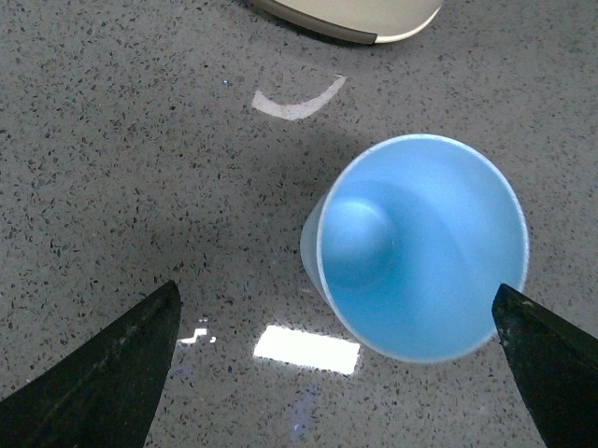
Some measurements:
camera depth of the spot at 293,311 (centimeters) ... 19.9
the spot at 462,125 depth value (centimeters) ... 22.9
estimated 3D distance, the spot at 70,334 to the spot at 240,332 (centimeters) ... 8.0
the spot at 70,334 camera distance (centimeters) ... 17.5
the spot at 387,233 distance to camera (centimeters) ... 20.6
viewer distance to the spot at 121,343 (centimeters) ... 7.4
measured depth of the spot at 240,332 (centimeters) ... 19.3
